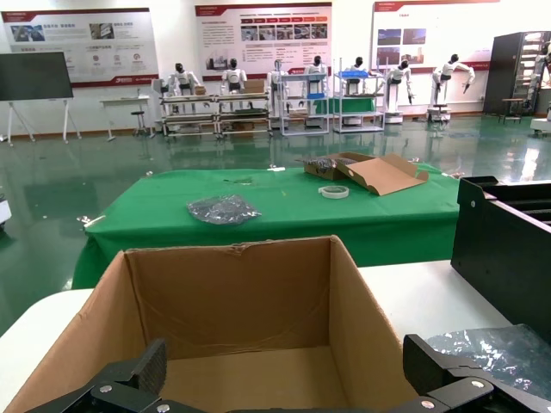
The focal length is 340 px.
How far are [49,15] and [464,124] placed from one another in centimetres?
801.9

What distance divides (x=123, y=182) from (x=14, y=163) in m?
2.506

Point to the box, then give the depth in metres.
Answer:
[233,293], 0.396 metres

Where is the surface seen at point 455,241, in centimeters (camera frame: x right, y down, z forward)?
(31.4, 6.3, 57.6)

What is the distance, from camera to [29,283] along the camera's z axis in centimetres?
217.1

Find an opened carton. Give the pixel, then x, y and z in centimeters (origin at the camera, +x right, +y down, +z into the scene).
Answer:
(369,169), at (33.0, -12.0, 115.4)

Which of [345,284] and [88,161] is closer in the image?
[345,284]

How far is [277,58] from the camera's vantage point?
6791mm

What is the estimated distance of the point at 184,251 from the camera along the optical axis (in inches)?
14.74

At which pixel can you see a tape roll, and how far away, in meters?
(331, 192), 1.077 meters

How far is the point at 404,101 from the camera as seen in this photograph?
22.994ft

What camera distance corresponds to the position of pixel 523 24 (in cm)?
665.9

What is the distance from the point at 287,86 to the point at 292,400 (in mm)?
6541

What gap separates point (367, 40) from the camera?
6739 millimetres

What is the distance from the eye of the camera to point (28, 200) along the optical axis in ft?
11.961

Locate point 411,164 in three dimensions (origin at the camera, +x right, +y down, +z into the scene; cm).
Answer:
(49.3, -14.4, 120.4)

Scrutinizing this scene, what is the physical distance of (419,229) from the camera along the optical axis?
91.0cm

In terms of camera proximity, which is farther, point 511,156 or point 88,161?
point 88,161

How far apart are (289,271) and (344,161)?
983 millimetres

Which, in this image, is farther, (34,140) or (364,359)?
(34,140)
